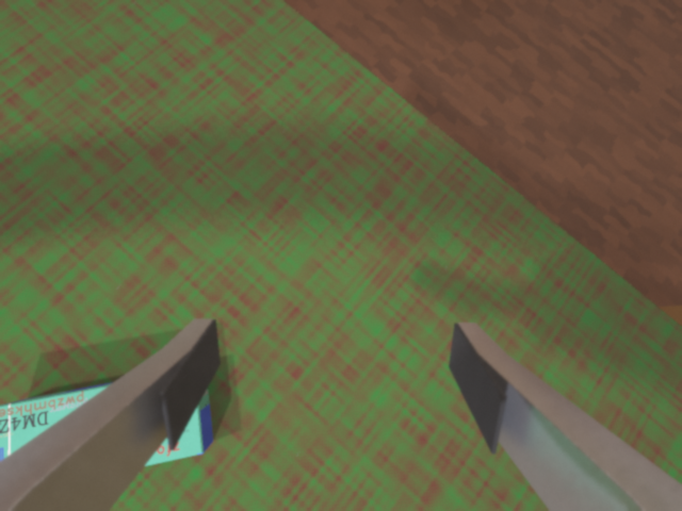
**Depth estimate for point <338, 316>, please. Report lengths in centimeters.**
24.8 cm

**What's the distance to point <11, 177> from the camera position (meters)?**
0.246 m

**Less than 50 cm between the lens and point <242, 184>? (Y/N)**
Y

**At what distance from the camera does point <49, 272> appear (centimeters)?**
23.5 cm

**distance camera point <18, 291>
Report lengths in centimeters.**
23.1 cm

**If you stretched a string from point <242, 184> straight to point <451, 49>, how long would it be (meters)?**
1.358 m

